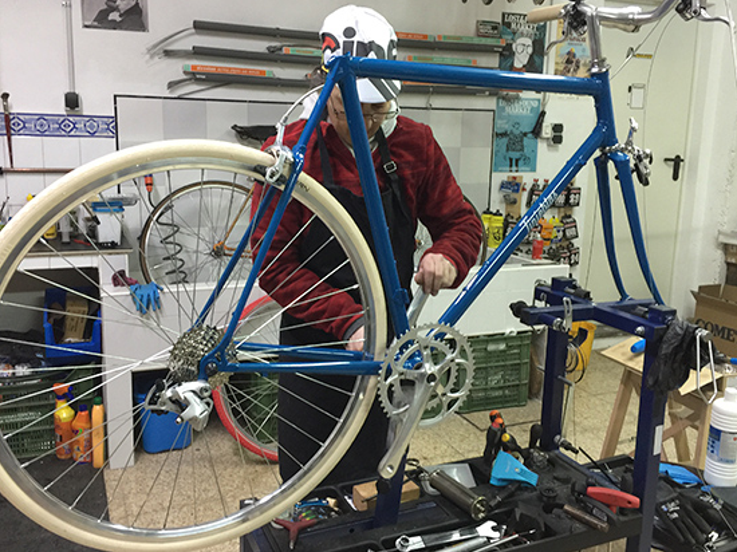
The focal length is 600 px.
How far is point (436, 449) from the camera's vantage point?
263cm

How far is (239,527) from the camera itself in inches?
39.7

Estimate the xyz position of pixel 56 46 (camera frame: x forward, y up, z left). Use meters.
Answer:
(2.61, 1.02, 1.38)

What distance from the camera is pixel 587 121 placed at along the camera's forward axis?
12.2ft

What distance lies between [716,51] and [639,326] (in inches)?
140

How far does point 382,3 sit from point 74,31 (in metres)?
1.50

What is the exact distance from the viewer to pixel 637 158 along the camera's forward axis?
1.31m

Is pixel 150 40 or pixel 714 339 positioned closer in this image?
pixel 150 40

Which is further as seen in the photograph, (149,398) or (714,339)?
(714,339)

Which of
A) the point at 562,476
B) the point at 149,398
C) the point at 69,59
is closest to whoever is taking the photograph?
the point at 149,398

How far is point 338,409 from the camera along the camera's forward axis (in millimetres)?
1367

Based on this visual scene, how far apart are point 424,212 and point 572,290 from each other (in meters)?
0.38

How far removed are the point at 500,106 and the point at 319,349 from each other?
274 centimetres

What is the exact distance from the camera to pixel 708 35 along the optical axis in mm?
3831

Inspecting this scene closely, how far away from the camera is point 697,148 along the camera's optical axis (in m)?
4.03

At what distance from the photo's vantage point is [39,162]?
2.67 metres

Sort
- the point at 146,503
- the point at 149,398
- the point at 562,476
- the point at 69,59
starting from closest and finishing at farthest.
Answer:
the point at 149,398 < the point at 562,476 < the point at 146,503 < the point at 69,59

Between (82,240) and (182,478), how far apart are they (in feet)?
3.44

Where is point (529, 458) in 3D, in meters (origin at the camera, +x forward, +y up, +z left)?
(1.36, -0.41, -0.36)

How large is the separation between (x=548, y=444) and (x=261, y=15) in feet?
7.95

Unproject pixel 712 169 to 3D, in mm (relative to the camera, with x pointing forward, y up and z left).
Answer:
(4052, 715, -2304)

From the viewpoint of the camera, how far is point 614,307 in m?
1.26

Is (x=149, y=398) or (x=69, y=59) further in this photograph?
(x=69, y=59)
